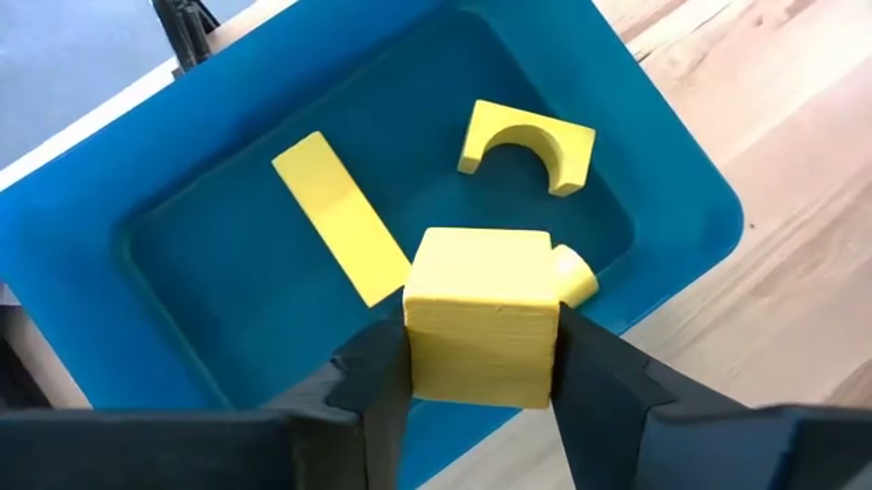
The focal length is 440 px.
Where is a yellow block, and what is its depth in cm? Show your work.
Pixel: (309, 169)
Endpoints: (294, 145), (393, 291)
Apparent size = √((393 − 294)² + (291 − 145)²) = 176 px
Physical size ≈ 9.0 cm
Distance from the camera = focal length × physical size ÷ apparent size = 440 × 9.0 ÷ 176 = 22.5 cm
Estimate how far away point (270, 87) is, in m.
0.21
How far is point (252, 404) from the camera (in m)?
0.23
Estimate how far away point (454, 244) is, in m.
0.10
